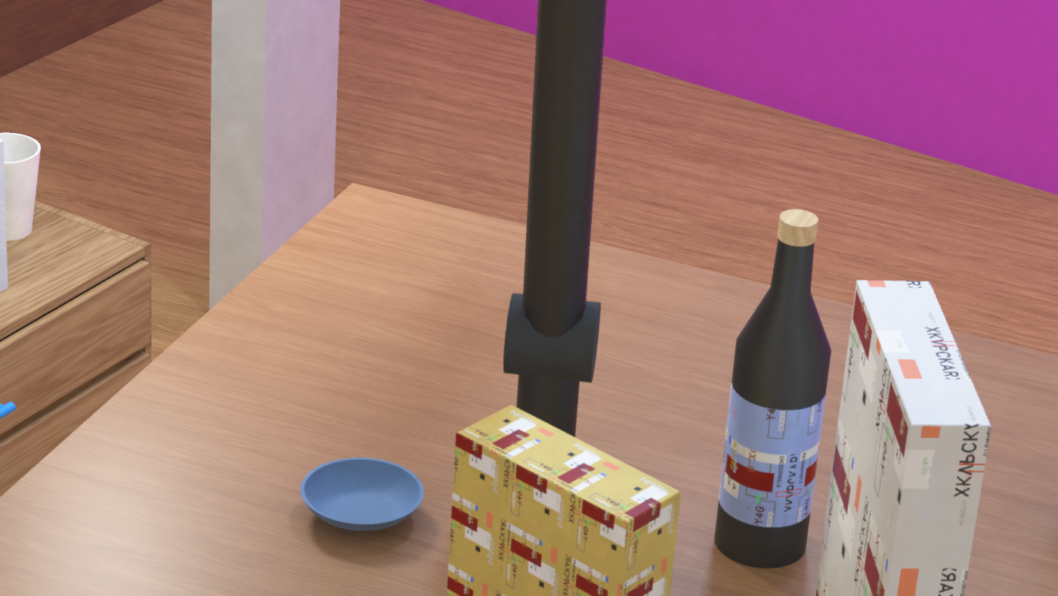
(1) Depth to the bottle at 775,411, please. No need to be exact.
Solution: 225 centimetres
(2) Depth to the bowl at 362,493, please. No need to be exact.
Solution: 238 centimetres
(3) Depth to pixel 610,541, please. No need to be exact.
Solution: 200 centimetres
(4) Depth to pixel 480,33, please. No need to be exact.
Solution: 554 centimetres
(5) Depth to pixel 513,507, please. No need to be exact.
Solution: 206 centimetres
(6) Depth to pixel 583,456, please. No need to be exact.
Solution: 206 centimetres
(7) Work out how far pixel 446,462 is from the camera's viewpoint. No need to be exact.
Solution: 243 centimetres
(8) Let me know whether pixel 204,389 is farther from the camera than 110 centimetres.
Solution: Yes
